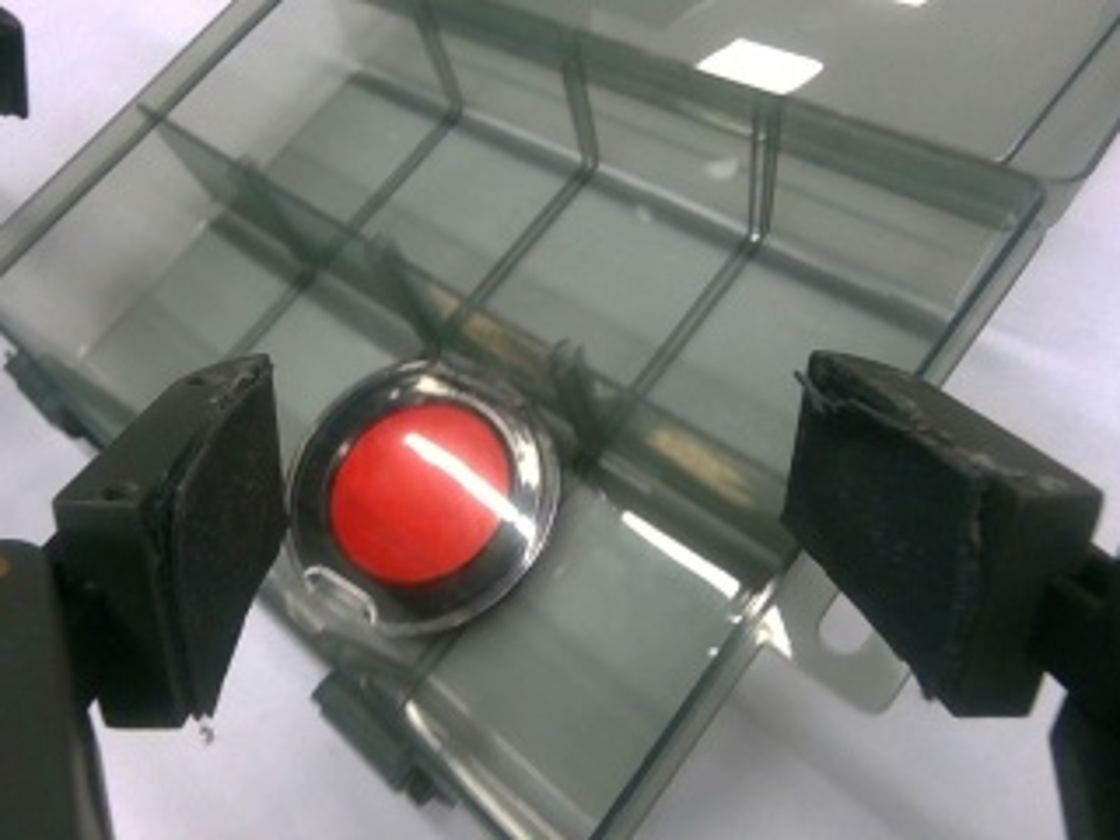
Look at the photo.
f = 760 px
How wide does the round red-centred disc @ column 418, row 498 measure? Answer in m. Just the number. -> 0.040
